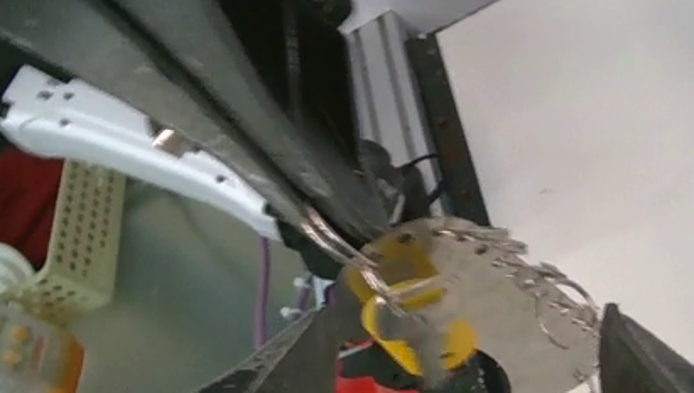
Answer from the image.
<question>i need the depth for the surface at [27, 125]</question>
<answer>20.6 in</answer>
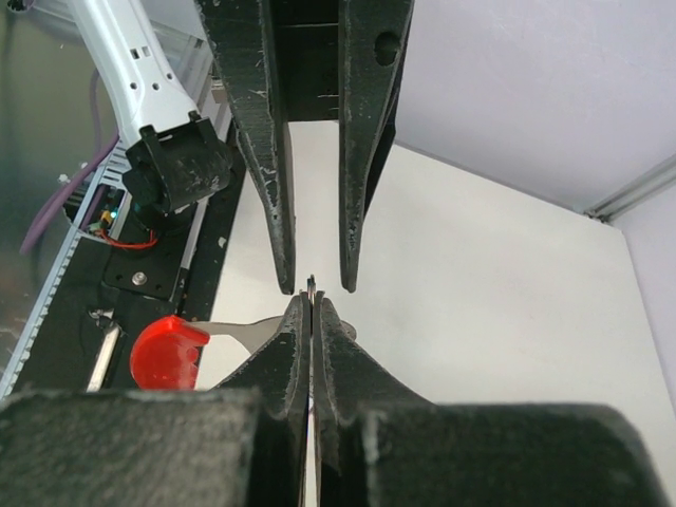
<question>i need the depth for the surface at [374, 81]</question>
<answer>5.4 in</answer>
